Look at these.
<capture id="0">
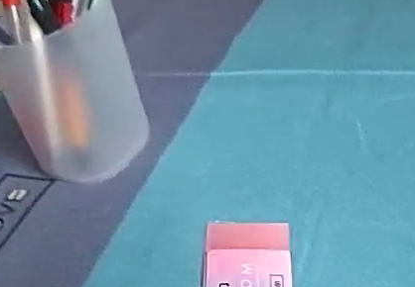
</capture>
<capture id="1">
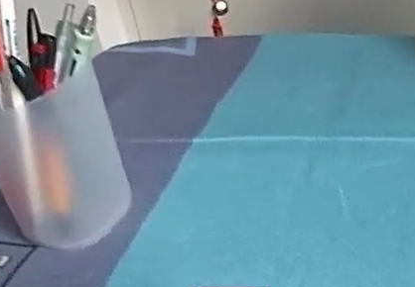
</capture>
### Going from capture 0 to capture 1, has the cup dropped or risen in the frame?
dropped

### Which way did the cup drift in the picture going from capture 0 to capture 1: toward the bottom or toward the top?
toward the bottom

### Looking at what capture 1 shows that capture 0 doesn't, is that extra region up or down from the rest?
up

